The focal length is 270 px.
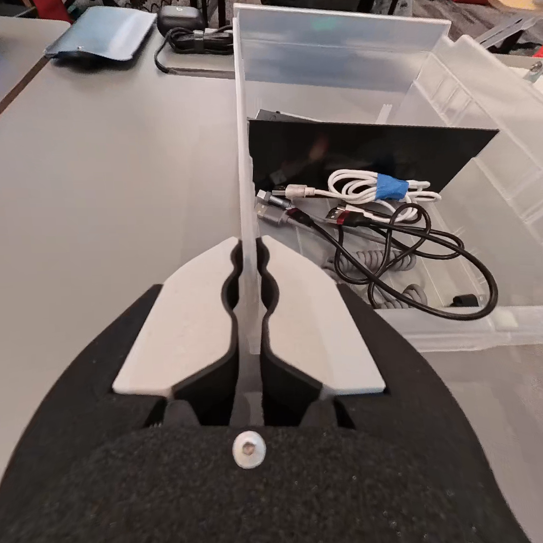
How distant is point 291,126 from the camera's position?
194mm

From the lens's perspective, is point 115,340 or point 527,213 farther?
point 527,213

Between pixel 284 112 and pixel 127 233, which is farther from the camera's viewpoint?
pixel 284 112

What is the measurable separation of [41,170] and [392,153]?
0.319 metres

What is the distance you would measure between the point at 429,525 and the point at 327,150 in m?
0.220

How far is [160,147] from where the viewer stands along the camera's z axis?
0.911 feet

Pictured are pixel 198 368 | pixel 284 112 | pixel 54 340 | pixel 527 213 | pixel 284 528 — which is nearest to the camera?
pixel 284 528

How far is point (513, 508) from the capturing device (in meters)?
0.160

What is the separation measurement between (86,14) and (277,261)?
0.566m

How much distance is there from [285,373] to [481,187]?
9.99 inches

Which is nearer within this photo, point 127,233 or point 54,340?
point 54,340

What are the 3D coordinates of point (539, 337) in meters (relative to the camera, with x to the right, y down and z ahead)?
(0.146, 0.036, 0.162)

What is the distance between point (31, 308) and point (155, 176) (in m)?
0.150

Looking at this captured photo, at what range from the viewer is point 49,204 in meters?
0.224

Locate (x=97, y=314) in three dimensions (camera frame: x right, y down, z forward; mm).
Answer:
(-121, 29, 182)

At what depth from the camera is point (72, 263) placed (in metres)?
0.199

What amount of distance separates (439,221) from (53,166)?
376 mm

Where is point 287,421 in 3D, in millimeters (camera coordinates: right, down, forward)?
(8, 88, 166)

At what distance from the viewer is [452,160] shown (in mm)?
237

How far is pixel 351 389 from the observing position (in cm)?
6.6

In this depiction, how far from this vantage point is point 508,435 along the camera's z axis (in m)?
0.179

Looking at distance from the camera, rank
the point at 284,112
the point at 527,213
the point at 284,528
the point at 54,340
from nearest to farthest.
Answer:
the point at 284,528 < the point at 54,340 < the point at 527,213 < the point at 284,112

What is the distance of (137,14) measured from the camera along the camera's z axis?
413 millimetres
